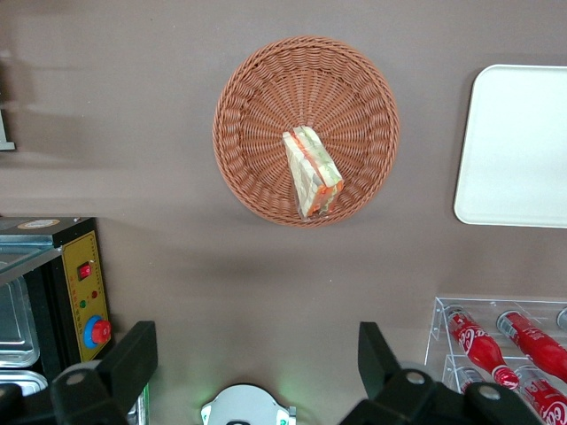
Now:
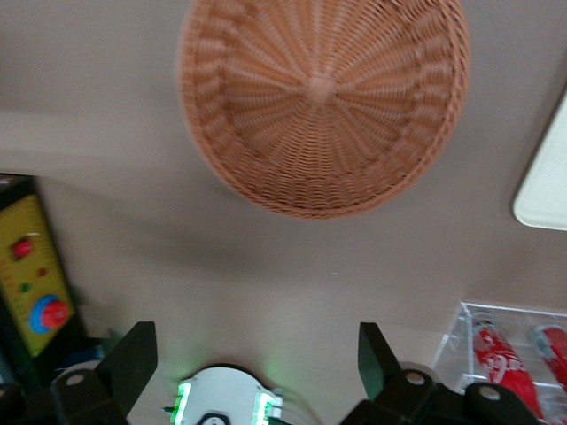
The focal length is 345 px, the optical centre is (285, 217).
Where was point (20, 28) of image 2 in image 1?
[105, 114]
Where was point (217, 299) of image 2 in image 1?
[235, 315]
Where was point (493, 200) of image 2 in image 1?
[439, 207]
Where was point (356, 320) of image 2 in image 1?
[354, 323]
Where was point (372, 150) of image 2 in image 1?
[346, 176]
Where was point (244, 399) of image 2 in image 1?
[261, 411]
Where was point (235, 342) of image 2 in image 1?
[251, 358]
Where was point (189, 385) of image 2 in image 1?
[210, 406]
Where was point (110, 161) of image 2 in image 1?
[155, 201]
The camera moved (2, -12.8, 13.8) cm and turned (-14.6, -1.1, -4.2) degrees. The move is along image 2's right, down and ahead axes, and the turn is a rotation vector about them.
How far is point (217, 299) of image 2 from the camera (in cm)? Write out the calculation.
Same point in image 1: (235, 315)
Lens distortion: small
Without the rotation = (235, 315) rotated by (14.6, 1.1, 4.2) degrees = (240, 221)
Disparity in y = 221 − 299 = -78 px
Pixels from centre = 221 − 217 = 4 px
Depth = (focal length × move down − pixels from centre × move ahead) / disparity = (345 × (-12.8) − 4 × 13.8) / (-78) = (-4416 − 55.2) / (-78) = -4471.2 / (-78) = 57.3 cm
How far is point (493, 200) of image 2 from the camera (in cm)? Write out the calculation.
Same point in image 1: (439, 207)
Lens distortion: small
Without the rotation = (439, 207) rotated by (14.6, 1.1, 4.2) degrees = (457, 128)
Disparity in y = 128 − 200 = -72 px
Pixels from centre = 128 − 217 = -89 px
Depth = (focal length × move down − pixels from centre × move ahead) / disparity = (345 × (-12.8) − (-89) × 13.8) / (-72) = (-4416 − (-1228.2)) / (-72) = -3187.8 / (-72) = 44.3 cm
